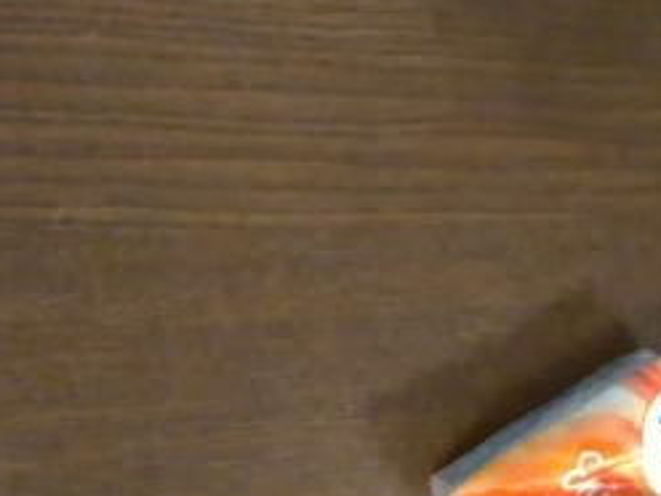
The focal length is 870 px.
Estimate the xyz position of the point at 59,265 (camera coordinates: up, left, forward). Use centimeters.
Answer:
(-0.5, 6.4, 22.9)

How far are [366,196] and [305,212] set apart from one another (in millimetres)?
17

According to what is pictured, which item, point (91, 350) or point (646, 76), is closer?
point (91, 350)

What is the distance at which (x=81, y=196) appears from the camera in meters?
0.231

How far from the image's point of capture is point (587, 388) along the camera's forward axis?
22.4 cm

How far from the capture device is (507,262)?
243 mm

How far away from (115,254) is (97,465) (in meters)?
0.052

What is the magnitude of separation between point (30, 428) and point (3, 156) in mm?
66

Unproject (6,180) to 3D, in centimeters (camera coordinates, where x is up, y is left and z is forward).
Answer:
(1.6, 7.6, 23.0)

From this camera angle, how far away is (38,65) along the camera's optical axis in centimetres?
23.2

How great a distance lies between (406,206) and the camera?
0.240 meters

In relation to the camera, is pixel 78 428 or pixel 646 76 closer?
pixel 78 428

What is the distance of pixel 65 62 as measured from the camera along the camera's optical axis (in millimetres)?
233

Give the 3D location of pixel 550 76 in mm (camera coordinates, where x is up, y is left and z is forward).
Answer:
(50, -64, 248)

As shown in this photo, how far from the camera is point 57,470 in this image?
0.226 meters

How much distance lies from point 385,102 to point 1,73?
0.307 feet

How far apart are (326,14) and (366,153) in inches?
1.51

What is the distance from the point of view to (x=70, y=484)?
226 millimetres

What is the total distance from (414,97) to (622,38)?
0.067m

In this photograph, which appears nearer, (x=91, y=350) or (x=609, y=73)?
(x=91, y=350)

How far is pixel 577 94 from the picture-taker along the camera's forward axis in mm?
248
